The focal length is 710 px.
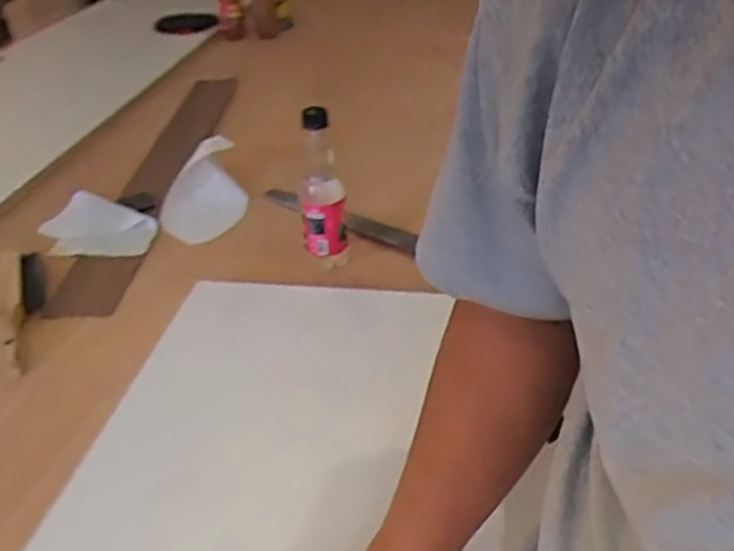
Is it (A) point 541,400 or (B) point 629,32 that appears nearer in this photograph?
(B) point 629,32

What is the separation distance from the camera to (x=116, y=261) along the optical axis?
3.128ft

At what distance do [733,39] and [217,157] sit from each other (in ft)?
3.053

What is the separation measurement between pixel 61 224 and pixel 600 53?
0.910 meters

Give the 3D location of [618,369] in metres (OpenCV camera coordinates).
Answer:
(0.090, 0.034, 0.255)

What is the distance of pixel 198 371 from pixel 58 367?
184 millimetres

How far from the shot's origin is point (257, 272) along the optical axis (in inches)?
39.52

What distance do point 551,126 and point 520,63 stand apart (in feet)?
0.095

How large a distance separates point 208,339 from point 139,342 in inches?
5.61

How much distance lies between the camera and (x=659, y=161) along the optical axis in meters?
0.220

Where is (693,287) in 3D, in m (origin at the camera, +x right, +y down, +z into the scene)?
(0.101, 0.004, 0.219)

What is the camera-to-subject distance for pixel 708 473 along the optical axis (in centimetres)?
22.7

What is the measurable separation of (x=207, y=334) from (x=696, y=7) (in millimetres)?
641

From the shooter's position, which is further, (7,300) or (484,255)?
(7,300)

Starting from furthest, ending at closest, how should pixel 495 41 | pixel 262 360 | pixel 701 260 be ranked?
pixel 262 360, pixel 495 41, pixel 701 260

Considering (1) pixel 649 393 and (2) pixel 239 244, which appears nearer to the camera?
(1) pixel 649 393

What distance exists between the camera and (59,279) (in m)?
0.885

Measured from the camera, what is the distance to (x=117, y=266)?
945mm

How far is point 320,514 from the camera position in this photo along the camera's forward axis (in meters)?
0.585

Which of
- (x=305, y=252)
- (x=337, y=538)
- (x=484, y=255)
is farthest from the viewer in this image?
(x=305, y=252)

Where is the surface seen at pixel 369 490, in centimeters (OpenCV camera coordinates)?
(0.2, 18.0, 59.6)

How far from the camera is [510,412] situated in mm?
448

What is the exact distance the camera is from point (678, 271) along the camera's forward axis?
0.223 m
